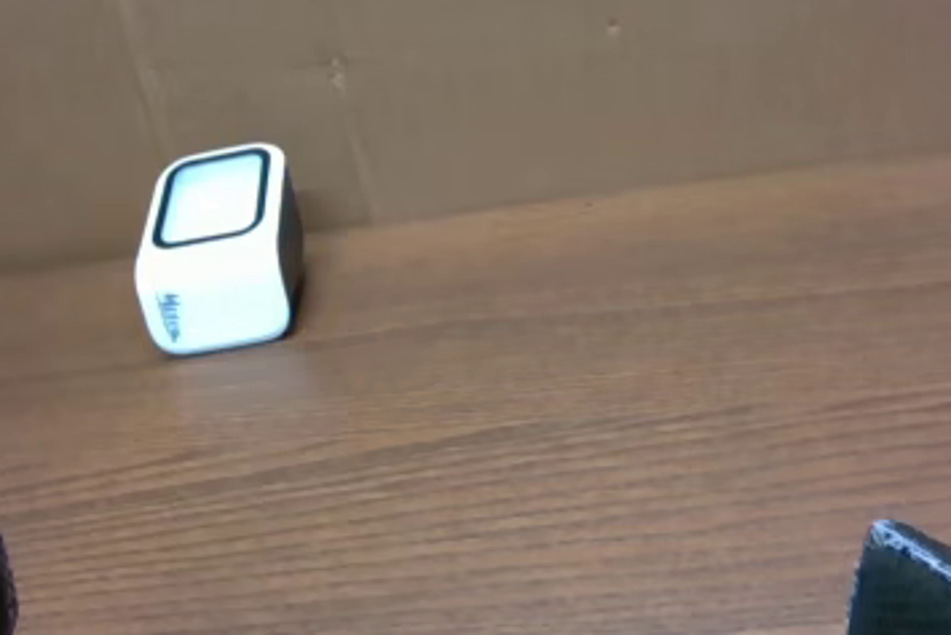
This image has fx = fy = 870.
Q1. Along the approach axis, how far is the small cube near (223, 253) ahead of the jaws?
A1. 394 mm more.

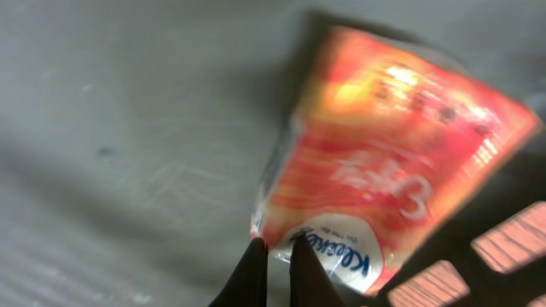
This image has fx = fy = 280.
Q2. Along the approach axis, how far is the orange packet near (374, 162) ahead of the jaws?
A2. 14 mm more.

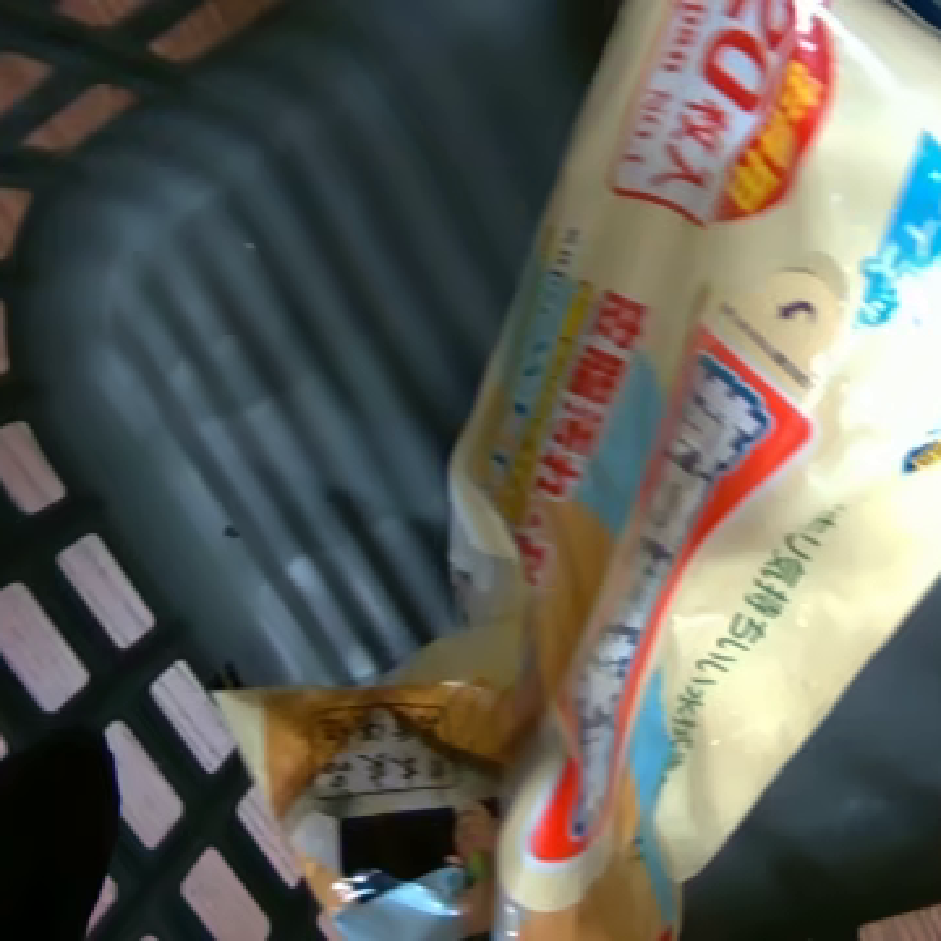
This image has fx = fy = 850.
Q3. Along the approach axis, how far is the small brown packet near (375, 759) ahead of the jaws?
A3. 33 mm more.

